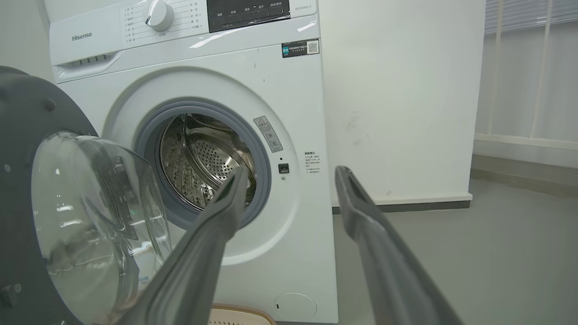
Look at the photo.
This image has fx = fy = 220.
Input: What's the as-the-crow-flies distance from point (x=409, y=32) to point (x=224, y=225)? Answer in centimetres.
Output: 110.1 cm
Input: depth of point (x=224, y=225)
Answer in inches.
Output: 3.2 in
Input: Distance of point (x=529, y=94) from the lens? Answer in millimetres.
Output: 1132 mm
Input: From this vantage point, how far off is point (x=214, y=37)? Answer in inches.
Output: 16.5 in
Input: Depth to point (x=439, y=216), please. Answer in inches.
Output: 41.0 in
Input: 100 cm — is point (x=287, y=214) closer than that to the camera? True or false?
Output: True
